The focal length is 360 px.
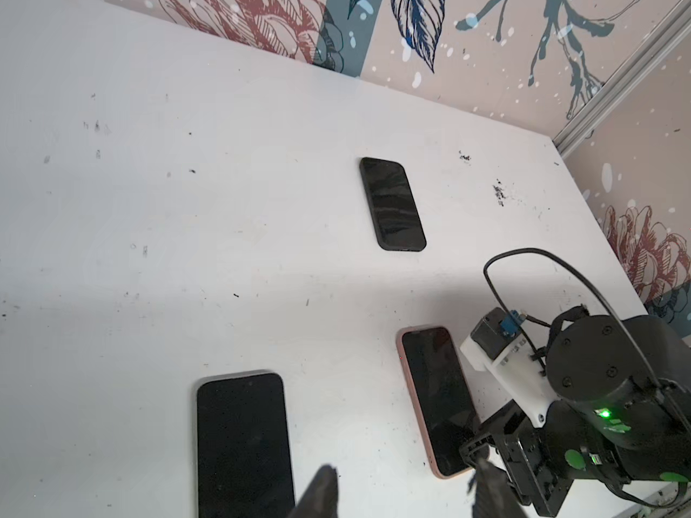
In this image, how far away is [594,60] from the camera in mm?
713

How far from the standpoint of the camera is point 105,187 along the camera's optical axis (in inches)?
16.03

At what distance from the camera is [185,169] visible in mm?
448

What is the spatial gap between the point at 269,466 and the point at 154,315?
16.1 cm

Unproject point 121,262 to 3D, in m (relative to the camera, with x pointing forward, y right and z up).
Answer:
(0.372, -0.199, -0.004)

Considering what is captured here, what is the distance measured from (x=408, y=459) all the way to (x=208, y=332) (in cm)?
22.5

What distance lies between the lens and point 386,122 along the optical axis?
2.082 ft

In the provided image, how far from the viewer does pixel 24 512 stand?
10.55 inches

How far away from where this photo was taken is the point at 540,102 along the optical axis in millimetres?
786

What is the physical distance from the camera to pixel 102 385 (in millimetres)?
317

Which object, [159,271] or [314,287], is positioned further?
[314,287]

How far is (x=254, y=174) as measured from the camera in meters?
0.48

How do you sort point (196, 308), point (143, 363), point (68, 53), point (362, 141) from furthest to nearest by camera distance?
point (362, 141)
point (68, 53)
point (196, 308)
point (143, 363)

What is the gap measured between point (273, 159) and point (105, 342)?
270 millimetres

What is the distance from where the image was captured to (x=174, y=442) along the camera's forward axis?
1.016ft

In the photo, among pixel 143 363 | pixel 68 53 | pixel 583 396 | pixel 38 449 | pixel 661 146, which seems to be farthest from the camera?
pixel 661 146

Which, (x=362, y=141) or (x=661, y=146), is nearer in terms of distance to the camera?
(x=362, y=141)

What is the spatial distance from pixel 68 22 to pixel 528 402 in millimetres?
644

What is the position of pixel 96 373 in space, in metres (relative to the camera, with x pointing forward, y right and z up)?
(0.320, -0.191, -0.085)

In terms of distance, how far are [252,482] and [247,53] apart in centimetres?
54.9

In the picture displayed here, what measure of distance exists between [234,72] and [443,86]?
0.40 meters

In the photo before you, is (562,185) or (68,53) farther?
(562,185)

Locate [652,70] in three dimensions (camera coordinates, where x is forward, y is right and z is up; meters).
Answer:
(0.684, 0.646, 0.373)
